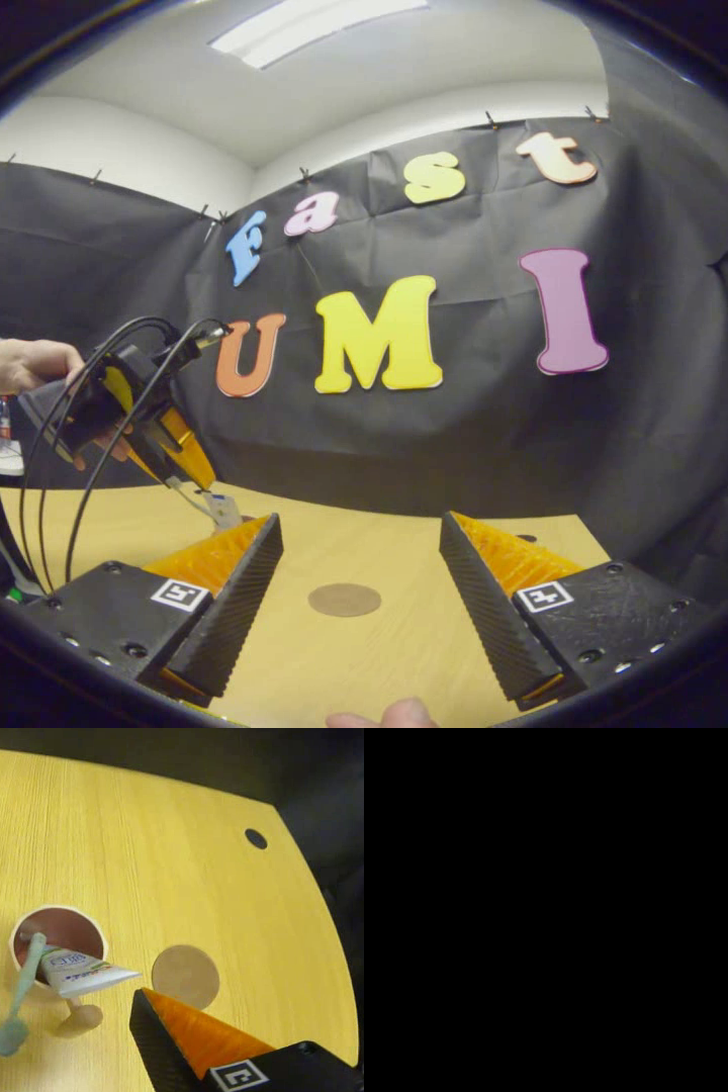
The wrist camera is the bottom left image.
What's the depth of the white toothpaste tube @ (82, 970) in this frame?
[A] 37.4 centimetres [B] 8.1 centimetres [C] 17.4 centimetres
[C] 17.4 centimetres

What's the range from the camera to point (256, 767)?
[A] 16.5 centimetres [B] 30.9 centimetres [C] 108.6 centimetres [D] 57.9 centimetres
[D] 57.9 centimetres

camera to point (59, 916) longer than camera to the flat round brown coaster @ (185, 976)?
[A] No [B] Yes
[A] No

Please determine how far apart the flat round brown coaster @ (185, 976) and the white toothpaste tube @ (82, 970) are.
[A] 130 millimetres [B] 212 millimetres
[B] 212 millimetres

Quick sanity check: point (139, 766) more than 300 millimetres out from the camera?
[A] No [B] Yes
[B] Yes

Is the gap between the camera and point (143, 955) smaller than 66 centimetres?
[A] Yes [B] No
[A] Yes

